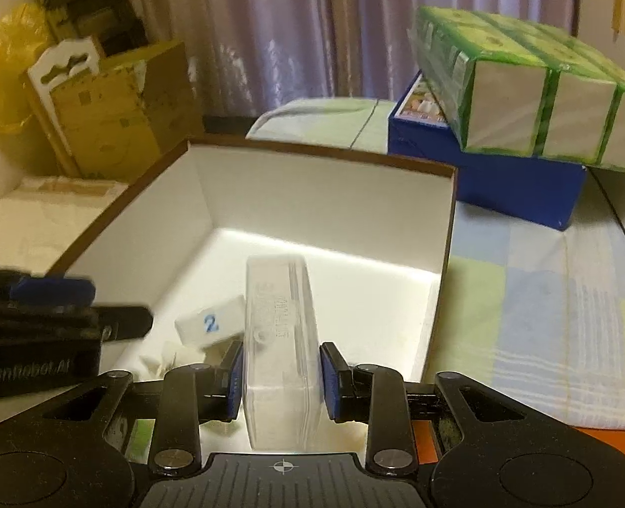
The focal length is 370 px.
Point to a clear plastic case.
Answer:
(278, 356)

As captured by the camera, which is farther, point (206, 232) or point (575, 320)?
point (206, 232)

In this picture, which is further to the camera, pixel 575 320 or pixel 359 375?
pixel 575 320

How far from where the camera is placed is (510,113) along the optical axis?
28.4cm

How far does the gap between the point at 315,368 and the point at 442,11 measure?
48.0 centimetres

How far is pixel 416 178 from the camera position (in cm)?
27.1

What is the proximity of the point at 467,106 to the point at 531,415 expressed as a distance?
11.39 inches

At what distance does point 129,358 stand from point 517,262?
0.38 meters

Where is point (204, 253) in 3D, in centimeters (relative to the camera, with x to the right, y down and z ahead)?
(-11.1, -0.1, 37.7)

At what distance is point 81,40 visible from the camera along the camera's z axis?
1.01m

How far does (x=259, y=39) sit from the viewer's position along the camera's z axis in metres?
1.35

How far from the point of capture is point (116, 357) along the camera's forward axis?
0.28m

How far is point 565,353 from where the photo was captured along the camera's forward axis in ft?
0.85

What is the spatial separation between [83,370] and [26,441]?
0.08 m

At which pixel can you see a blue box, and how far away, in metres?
(484,170), 0.364 metres

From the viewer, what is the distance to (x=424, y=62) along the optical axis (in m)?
0.41

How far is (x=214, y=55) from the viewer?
144.5cm

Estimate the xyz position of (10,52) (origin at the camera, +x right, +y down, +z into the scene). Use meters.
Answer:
(-0.973, -0.677, 0.784)

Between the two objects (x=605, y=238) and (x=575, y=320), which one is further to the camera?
(x=605, y=238)
